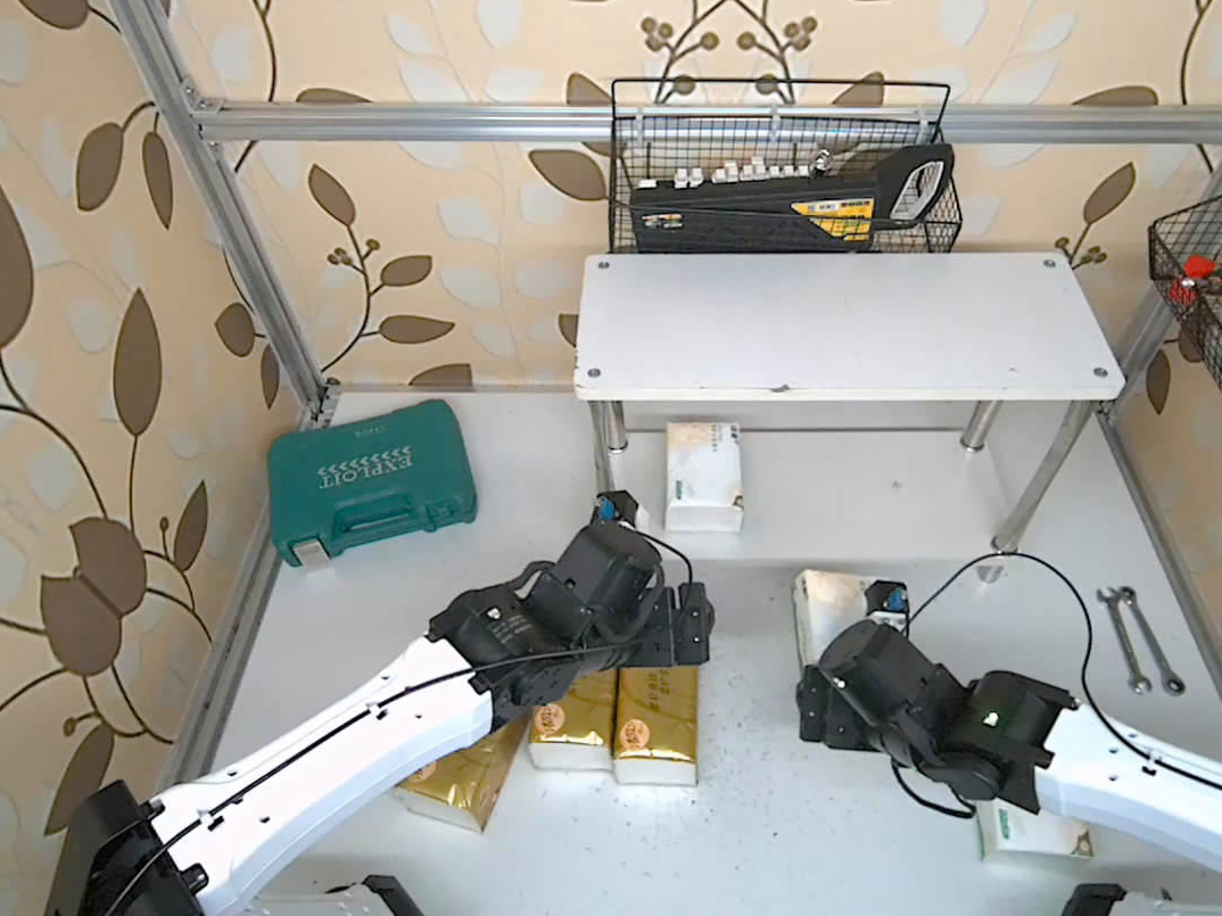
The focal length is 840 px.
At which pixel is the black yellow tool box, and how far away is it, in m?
(826, 203), 0.824 m
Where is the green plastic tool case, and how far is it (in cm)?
(401, 472), 106.9 cm
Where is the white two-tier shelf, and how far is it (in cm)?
(851, 323), 80.5 cm
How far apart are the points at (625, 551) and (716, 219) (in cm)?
41.8
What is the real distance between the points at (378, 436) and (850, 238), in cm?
65.2
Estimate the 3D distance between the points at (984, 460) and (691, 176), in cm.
52.8
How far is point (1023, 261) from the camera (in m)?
0.869
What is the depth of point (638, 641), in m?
0.676
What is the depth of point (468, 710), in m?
0.503
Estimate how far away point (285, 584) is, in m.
1.041
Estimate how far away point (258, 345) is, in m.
1.141
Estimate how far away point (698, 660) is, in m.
0.690
